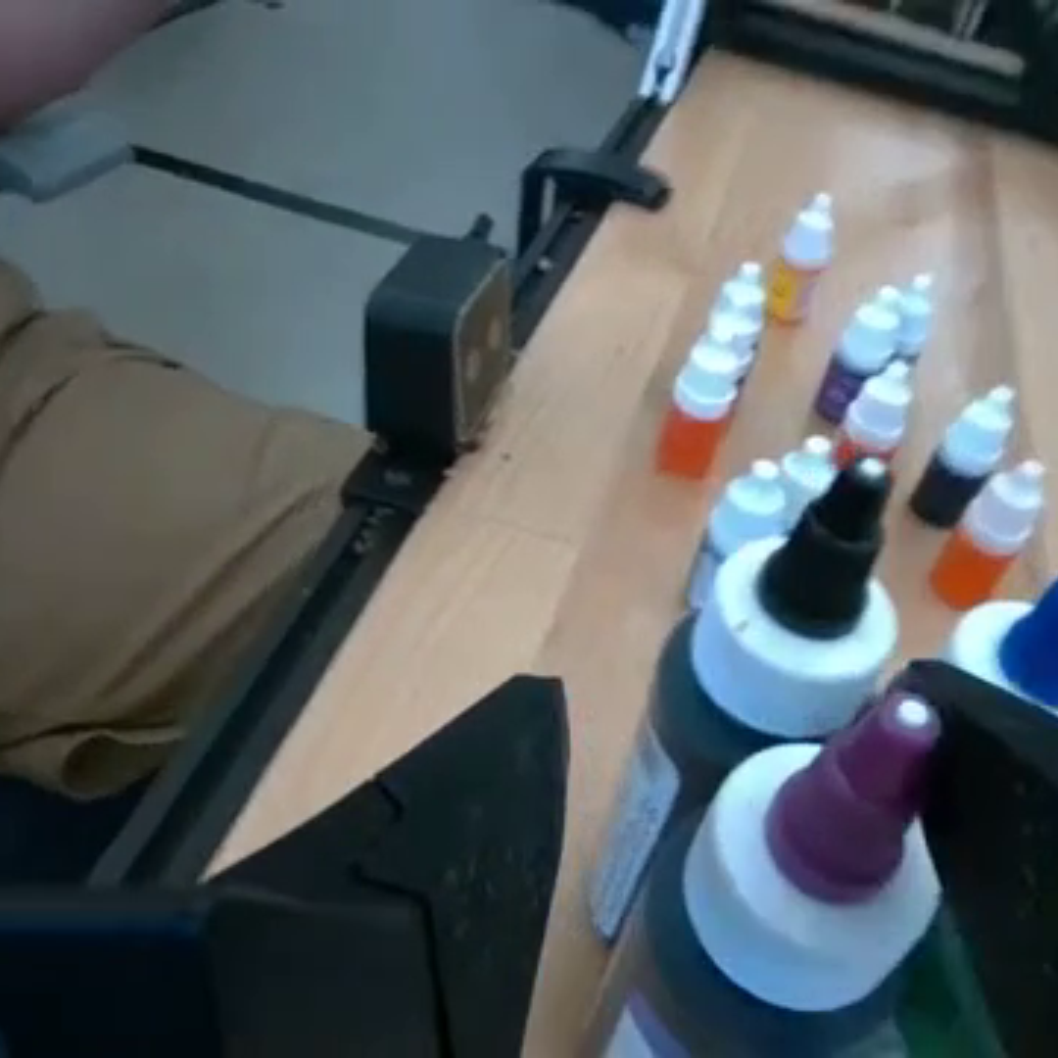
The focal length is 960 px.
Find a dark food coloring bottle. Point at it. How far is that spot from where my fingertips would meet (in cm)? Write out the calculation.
Where the fingertips would meet: at (740, 695), depth: about 10.9 cm
Dark food coloring bottle: at (974, 442), depth: about 28.2 cm
Forward = object depth - fingertip depth = 28.2 - 10.9 = 17.3 cm
Right of the fingertips: about 8.6 cm
Down from the fingertips: about -4.5 cm
Distance = sqrt(forward^2 + right^2 + down^2) = sqrt(17.3^2 + 8.6^2 + (-4.5)^2) = 19.8 cm
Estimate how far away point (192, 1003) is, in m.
0.04
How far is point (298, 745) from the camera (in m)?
0.21
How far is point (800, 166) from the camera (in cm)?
49.0
